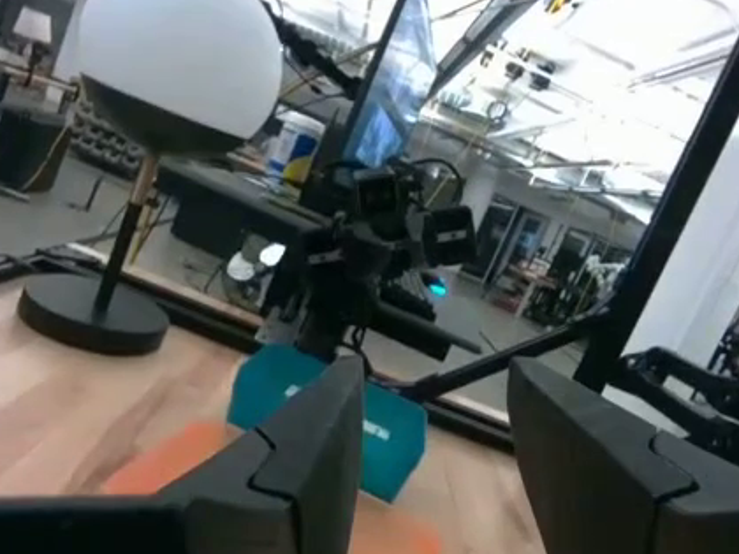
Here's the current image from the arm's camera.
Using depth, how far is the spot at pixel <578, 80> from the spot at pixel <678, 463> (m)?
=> 5.15 m.
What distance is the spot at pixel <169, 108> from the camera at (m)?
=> 0.53 m.
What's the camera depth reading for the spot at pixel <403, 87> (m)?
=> 1.28 m.
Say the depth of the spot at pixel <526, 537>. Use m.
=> 0.51 m.
